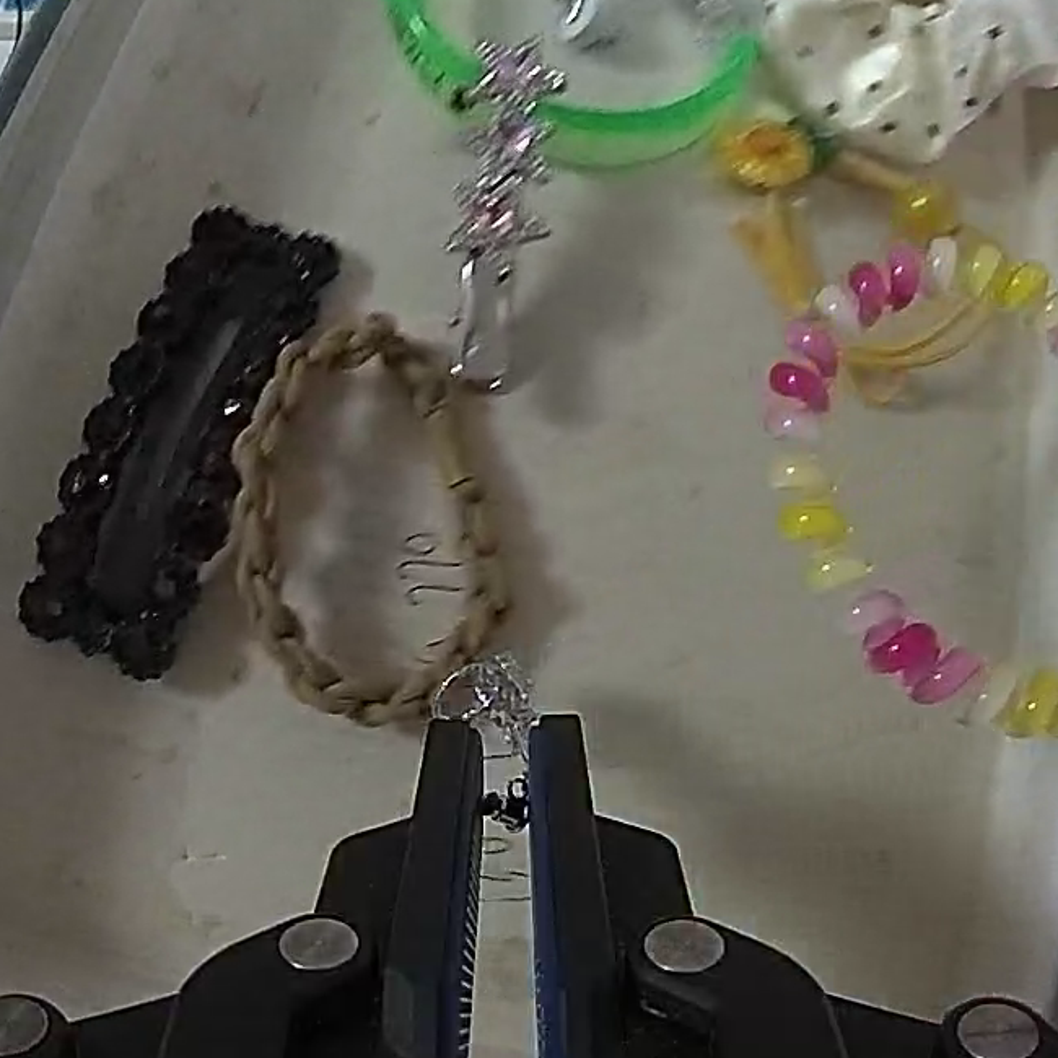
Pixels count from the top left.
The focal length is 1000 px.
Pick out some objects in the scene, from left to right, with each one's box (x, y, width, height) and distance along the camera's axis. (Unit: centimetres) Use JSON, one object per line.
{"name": "black beaded hair clip", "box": [18, 207, 322, 473], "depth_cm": 15.0}
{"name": "silver hair clip", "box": [448, 44, 117, 348], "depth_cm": 16.1}

